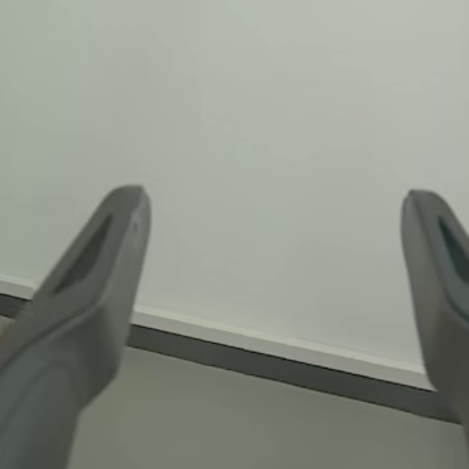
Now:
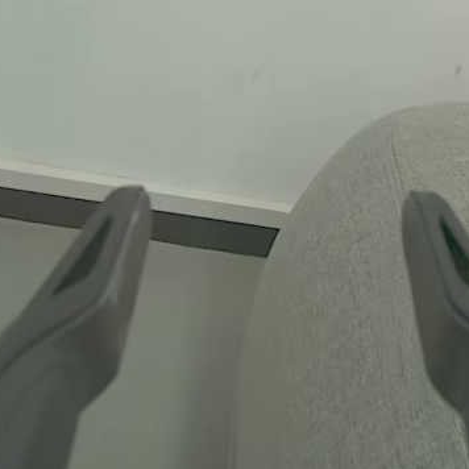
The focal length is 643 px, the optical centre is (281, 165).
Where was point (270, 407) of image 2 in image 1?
out of view
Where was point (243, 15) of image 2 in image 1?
out of view
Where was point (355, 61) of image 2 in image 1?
out of view
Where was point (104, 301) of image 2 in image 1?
on the gripper
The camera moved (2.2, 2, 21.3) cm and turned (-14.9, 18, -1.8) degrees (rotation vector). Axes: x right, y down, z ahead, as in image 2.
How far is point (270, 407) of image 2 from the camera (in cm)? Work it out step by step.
Same point in image 1: out of view, so can't triangulate
Estimated depth ~ 27.8 cm
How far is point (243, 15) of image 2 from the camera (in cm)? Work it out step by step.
Same point in image 1: out of view, so can't triangulate
Estimated depth ~ 55.2 cm
